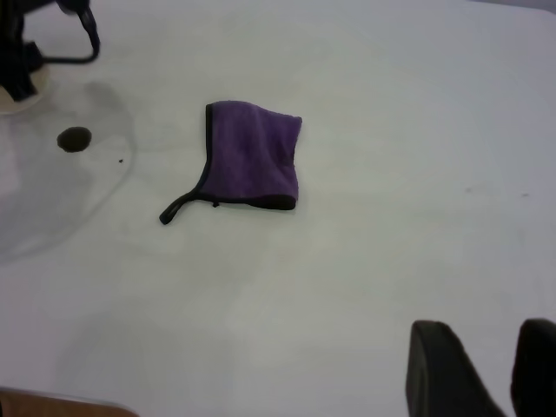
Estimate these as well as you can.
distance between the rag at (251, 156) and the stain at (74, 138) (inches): 8
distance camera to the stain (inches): 23
